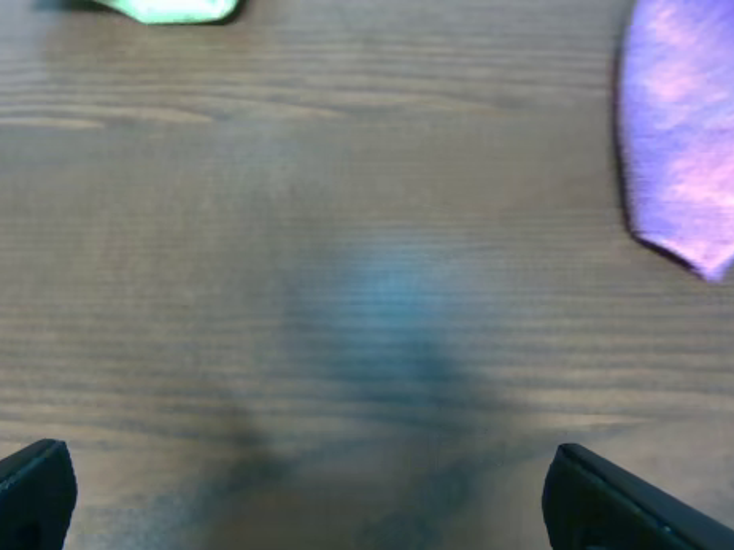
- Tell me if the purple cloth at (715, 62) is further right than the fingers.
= Yes
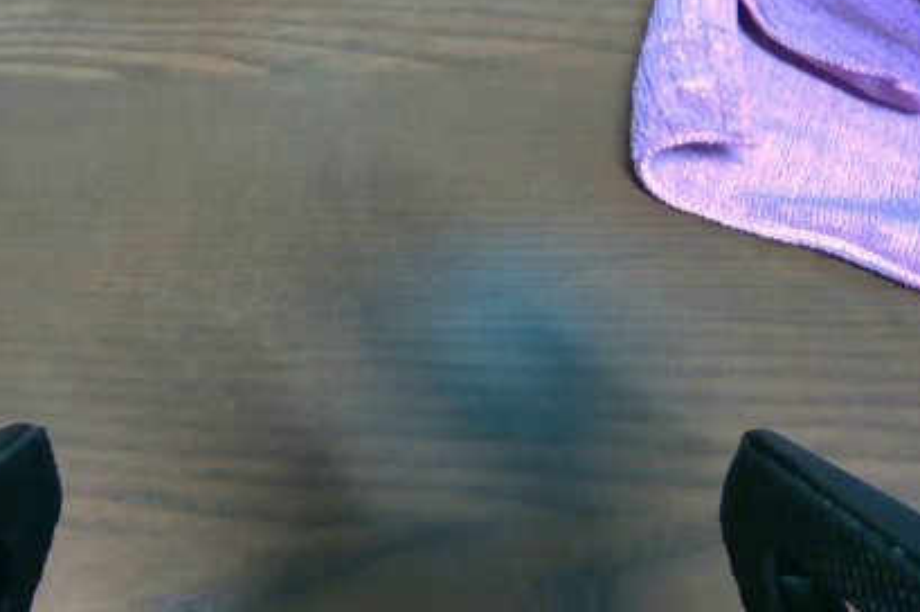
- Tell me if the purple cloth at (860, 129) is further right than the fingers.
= Yes
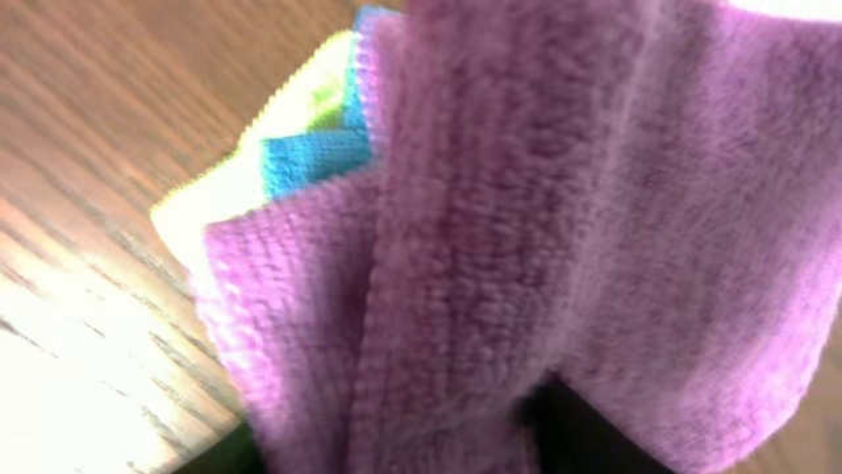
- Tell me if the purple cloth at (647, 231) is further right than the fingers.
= Yes
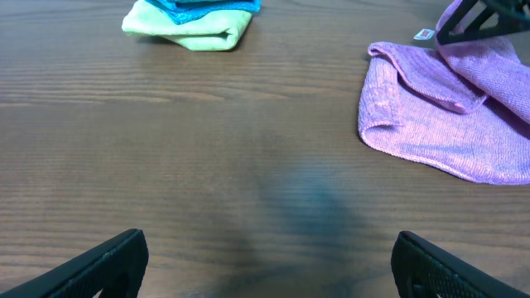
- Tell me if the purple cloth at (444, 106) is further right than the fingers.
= Yes
